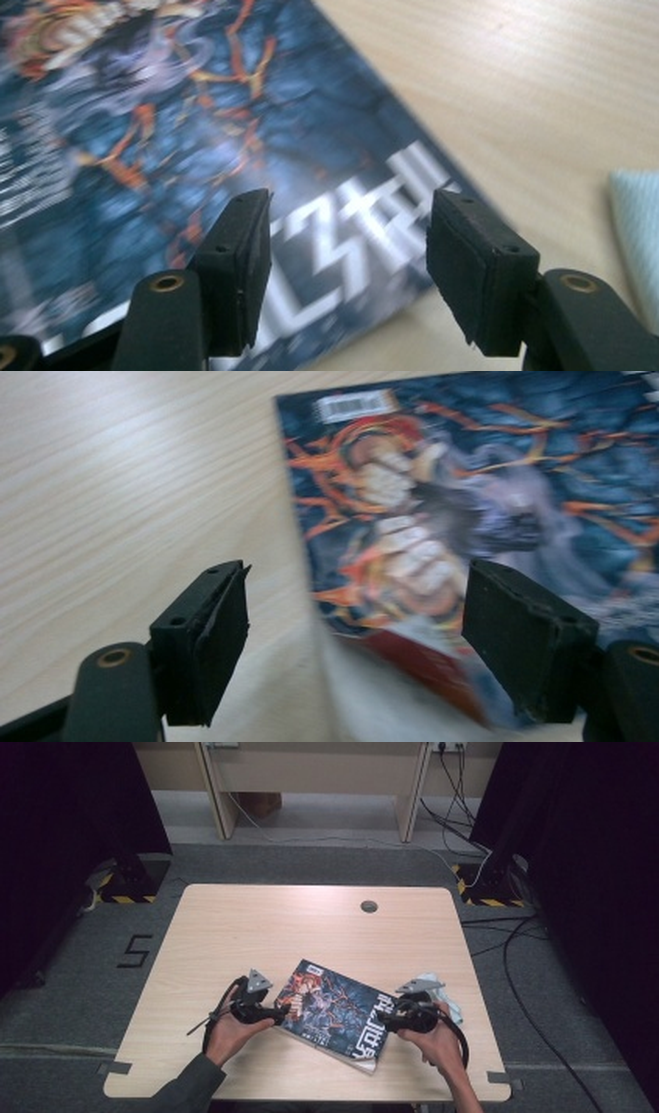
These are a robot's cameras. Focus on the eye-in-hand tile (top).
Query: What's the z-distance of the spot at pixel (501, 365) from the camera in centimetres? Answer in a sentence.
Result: Looking through the camera, the spot at pixel (501, 365) is about 12.8cm away.
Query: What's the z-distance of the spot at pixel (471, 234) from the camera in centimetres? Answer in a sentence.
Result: Looking through the camera, the spot at pixel (471, 234) is about 7.7cm away.
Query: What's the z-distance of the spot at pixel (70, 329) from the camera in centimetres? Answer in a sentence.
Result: Looking through the camera, the spot at pixel (70, 329) is about 13.3cm away.
